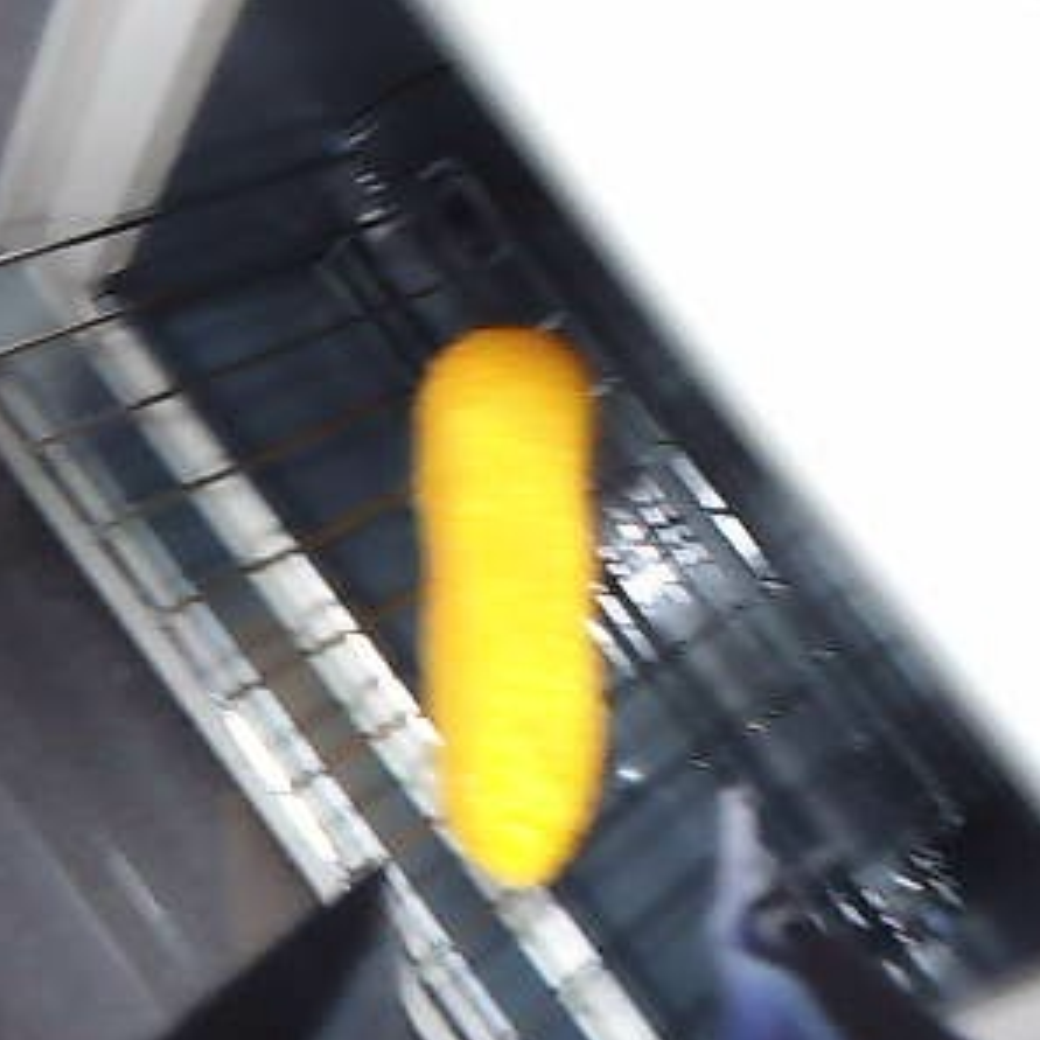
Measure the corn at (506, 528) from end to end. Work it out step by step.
Real size ≈ 12.5 cm
Edges: (497, 326), (524, 883)
Size in the image = √((524 − 497)² + (883 − 326)²) = 558 px
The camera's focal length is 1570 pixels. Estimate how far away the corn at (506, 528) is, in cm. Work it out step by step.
Distance from the camera = focal length × real size / size in the image = 1570 × 12.5 / 558 = 35.2 cm
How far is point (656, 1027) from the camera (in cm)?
36.8
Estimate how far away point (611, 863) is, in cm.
39.2
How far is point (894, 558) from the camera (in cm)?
25.9
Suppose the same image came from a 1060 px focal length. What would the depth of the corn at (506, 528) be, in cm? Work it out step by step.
Distance from the camera = focal length × real size / size in the image = 1060 × 12.5 / 558 = 23.7 cm
